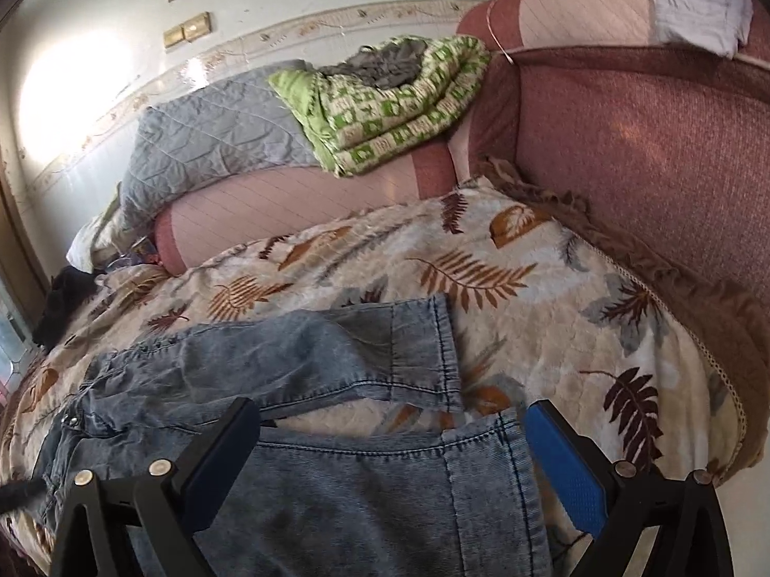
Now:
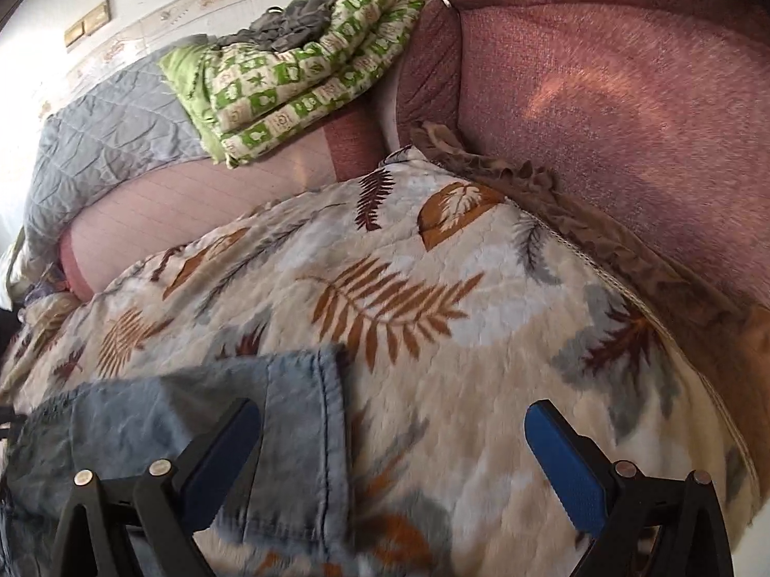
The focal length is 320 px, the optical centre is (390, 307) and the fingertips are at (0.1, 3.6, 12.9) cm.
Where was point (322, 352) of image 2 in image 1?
[436, 297]
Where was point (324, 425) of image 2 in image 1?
[439, 338]
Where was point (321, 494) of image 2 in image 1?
[441, 373]
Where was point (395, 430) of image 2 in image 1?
[485, 342]
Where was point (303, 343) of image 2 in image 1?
[416, 297]
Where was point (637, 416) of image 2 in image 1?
[639, 343]
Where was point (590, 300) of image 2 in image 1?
[608, 281]
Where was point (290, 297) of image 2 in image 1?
[402, 270]
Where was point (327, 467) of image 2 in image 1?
[443, 359]
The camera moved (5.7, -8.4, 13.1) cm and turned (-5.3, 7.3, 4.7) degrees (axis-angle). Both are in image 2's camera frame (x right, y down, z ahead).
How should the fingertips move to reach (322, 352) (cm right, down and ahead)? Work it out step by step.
Same point in image 1: (436, 297)
Lens distortion: small
Without the rotation = (436, 297) rotated by (5.3, -7.3, -4.7) degrees = (393, 265)
Shift in y = 265 − 352 = -87 px
Pixels from centre = 265 − 307 = -42 px
Depth = (focal length × move down − pixels from centre × move ahead) / shift = (320 × (-8.4) − (-42) × 13.1) / (-87) = (-2688 − (-550.2)) / (-87) = -2137.8 / (-87) = 24.6 cm
Right of the camera ≈ -5.3 cm
Down from the camera ≈ 3.6 cm
From the fingertips = (right, down, depth) − fingertips = (-5.3, 3.6, 24.6) − (0.1, 3.6, 12.9) = (-5.4, 0.0, 11.7) cm
Is that point where the fingertips would close? no
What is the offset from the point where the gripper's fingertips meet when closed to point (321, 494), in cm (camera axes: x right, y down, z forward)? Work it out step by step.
Same point in image 1: (441, 373)
Lens distortion: too large to triangulate
Estimated depth ≈ 16.9 cm
Right of the camera ≈ -4.2 cm
Down from the camera ≈ 11.5 cm
From the fingertips = (right, down, depth) − fingertips = (-4.2, 11.5, 16.9) − (0.1, 3.6, 12.9) = (-4.3, 7.9, 4.0) cm
Is that point where the fingertips would close? no
